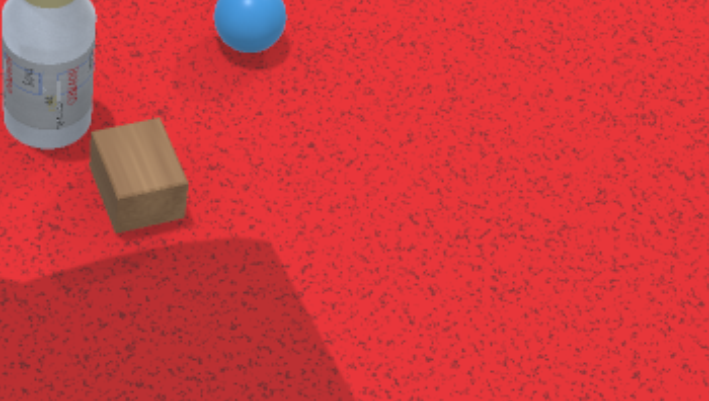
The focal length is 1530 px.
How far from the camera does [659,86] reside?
0.882 metres

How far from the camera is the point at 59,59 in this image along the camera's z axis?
2.404 feet

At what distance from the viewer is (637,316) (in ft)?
2.547

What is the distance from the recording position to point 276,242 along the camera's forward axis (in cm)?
76.9

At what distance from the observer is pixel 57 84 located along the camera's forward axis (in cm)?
74.6

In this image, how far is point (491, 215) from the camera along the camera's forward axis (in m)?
0.802

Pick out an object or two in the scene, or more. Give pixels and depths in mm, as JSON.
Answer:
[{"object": "bottle", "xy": [47, 51], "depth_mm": 726}, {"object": "ball", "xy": [250, 17], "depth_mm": 818}]
